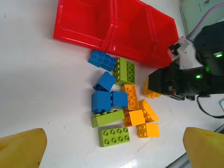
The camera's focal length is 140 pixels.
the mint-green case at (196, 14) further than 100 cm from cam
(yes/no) no
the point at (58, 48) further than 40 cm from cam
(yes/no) no
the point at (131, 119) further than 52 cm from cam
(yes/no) no
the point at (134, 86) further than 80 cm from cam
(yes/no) no
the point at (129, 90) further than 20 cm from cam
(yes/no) yes
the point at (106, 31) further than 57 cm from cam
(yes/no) no
